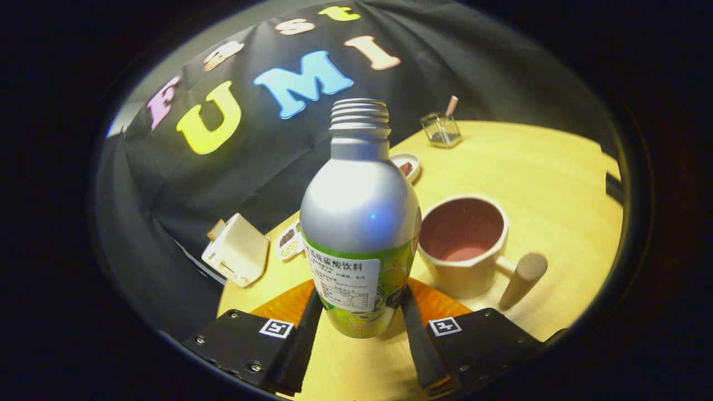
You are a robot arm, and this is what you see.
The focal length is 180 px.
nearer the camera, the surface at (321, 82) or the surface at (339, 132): The surface at (339, 132).
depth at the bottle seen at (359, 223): 0.072 metres.
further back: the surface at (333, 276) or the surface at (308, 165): The surface at (308, 165).
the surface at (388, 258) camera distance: 0.078 metres.
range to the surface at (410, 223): 0.081 metres.
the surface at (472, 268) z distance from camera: 0.105 metres.
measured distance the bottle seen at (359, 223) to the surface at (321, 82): 0.765 metres.
